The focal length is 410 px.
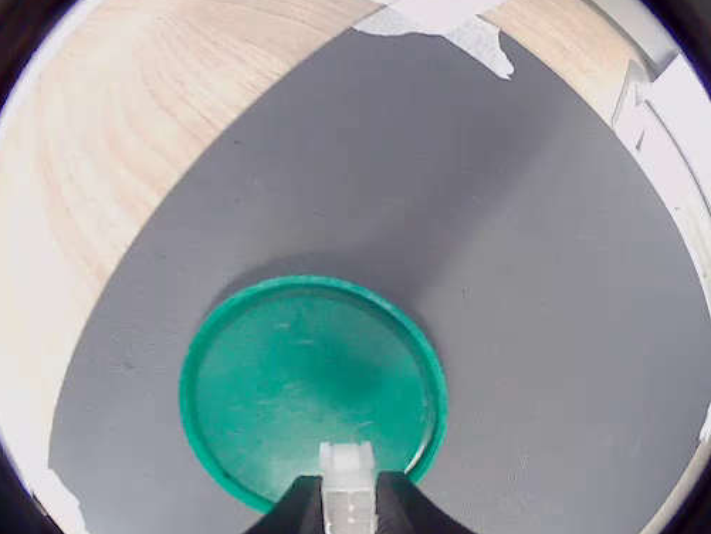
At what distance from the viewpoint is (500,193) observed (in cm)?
13.1

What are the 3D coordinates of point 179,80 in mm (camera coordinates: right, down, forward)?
(-78, -83, 138)

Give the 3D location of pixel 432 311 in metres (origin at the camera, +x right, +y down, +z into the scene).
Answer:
(0.024, 0.014, 0.126)

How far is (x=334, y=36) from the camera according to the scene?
140mm

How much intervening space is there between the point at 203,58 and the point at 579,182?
169mm

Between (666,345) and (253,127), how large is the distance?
209mm

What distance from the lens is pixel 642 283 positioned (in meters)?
0.128

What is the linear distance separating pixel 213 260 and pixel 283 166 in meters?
0.039

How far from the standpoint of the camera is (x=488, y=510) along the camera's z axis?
116 millimetres

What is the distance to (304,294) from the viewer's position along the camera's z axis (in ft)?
0.402

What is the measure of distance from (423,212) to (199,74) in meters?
0.112

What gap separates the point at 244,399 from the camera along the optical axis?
0.391 ft

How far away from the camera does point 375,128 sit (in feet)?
0.439

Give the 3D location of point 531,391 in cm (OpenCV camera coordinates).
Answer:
(6.2, 4.3, 12.3)

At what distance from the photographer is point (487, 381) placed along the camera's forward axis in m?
0.123

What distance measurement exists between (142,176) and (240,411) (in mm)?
96

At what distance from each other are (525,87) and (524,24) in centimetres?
5.3

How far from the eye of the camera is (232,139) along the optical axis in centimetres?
13.3
